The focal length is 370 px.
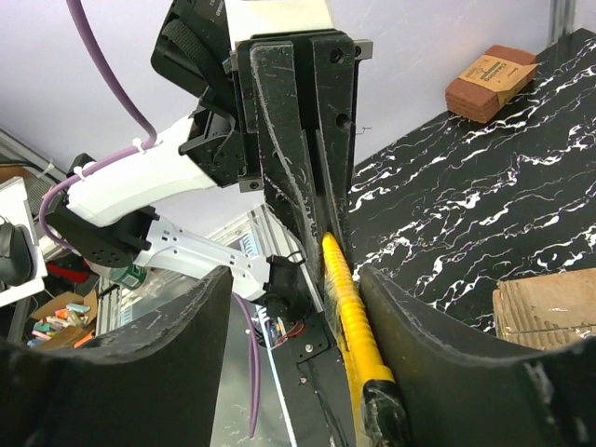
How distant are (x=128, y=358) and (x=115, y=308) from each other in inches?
40.34

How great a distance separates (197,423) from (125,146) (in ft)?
2.339

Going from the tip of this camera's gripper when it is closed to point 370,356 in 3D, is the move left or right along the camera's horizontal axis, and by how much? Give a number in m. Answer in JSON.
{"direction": "right", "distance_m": 0.021}

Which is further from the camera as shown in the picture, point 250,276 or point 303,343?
point 303,343

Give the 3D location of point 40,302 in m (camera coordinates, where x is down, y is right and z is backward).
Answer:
(0.517, -1.806, -2.494)

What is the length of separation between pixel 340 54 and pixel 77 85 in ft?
1.930

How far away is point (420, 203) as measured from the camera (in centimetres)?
70.9

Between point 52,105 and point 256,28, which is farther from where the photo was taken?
point 52,105

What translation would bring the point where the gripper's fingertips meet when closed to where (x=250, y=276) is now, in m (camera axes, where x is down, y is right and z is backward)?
(0.055, -0.078, -0.413)

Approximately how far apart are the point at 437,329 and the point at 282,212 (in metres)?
0.150

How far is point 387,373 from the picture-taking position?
3.86 inches

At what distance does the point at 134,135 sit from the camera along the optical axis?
0.692 metres

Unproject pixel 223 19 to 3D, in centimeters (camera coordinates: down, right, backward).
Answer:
(-14.2, -5.4, -24.7)

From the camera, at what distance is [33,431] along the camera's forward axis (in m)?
0.043

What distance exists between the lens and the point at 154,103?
0.663 meters

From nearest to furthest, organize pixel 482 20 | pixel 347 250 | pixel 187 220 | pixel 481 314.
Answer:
pixel 347 250, pixel 481 314, pixel 482 20, pixel 187 220

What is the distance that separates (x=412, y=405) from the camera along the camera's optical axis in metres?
0.082

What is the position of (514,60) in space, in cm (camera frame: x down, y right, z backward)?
(-33.1, 42.4, -71.7)

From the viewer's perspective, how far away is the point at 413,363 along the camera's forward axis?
0.080 meters

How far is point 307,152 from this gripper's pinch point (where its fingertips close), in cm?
7.2

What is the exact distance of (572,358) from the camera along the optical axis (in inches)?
1.50

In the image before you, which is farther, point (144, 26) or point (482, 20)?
point (482, 20)

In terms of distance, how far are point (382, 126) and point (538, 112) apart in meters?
0.308

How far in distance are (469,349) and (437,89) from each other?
0.865 meters

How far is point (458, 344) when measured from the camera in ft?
0.228

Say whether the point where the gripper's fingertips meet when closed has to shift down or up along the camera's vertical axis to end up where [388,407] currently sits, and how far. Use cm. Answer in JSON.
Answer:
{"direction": "down", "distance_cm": 2.5}

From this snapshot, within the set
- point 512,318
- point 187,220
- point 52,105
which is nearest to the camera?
point 512,318
